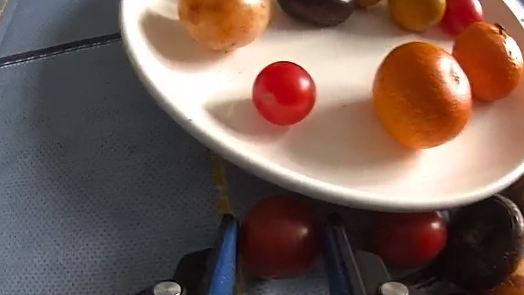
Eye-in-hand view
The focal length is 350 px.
Which is the shorter object by length in real life, the orange fruit at (x=421, y=91) or the smooth red tomato at (x=283, y=89)?
=> smooth red tomato
Is it left or right that the orange fruit at (x=421, y=91) needs to move in order to be horizontally centred in the image?
=> left
In the camera image, is the orange fruit at (x=421, y=91) up or down from the white plate at (x=336, y=156)?
=> up
To bring the orange fruit at (x=421, y=91) to the white plate at (x=336, y=156), should the robot move it toward the left or the right side of the image?
=> left
Horizontal direction for moving the orange fruit at (x=421, y=91) to the smooth red tomato at (x=283, y=89)? (left/right)
=> left
The direction from the white plate at (x=336, y=156) to the smooth red tomato at (x=283, y=89) in the image: down or up?
=> up
